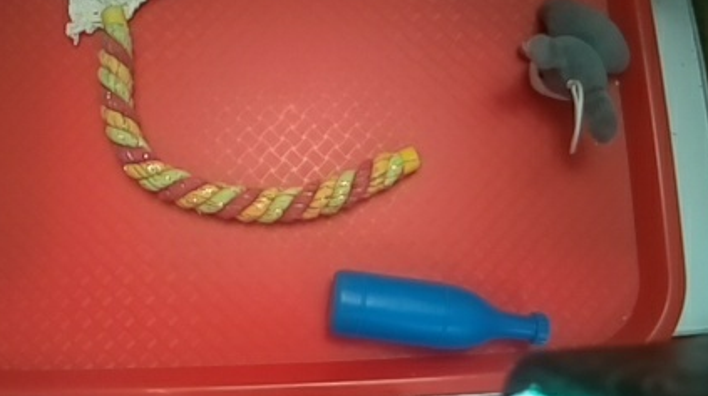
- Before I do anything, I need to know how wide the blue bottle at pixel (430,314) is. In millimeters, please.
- approx. 32 millimeters
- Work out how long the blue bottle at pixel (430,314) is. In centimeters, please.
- approx. 11.3 centimeters
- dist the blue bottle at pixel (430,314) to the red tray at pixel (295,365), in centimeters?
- approx. 7.5 centimeters
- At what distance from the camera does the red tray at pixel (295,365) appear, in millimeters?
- approx. 289 millimeters
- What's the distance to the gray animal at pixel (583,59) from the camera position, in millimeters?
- approx. 290 millimeters
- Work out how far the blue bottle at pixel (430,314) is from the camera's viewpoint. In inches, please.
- approx. 10.6 inches
